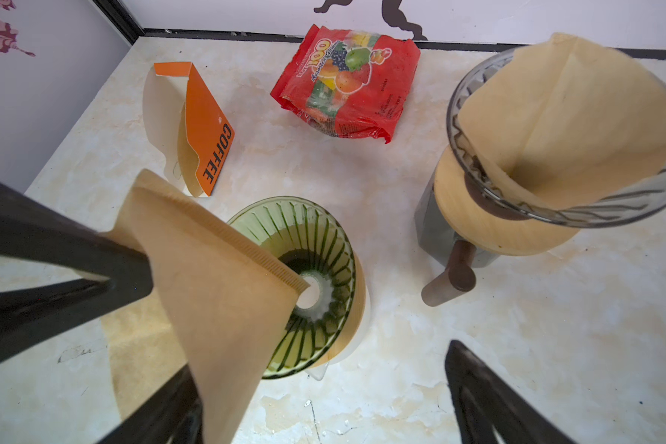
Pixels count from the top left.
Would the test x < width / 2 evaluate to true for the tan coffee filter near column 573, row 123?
no
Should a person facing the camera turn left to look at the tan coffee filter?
yes
